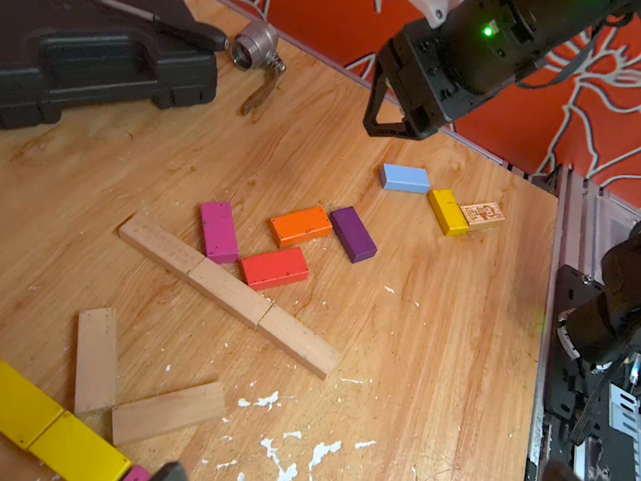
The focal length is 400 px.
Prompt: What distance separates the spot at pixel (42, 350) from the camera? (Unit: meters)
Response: 0.329 meters

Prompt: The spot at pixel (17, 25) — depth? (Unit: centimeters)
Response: 42.2 centimeters

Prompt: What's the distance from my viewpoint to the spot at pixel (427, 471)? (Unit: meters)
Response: 0.331 meters

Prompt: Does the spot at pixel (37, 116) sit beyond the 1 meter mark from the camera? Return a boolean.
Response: false

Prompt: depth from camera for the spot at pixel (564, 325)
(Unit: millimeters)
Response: 436 millimeters

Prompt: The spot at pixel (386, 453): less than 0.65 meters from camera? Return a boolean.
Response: true

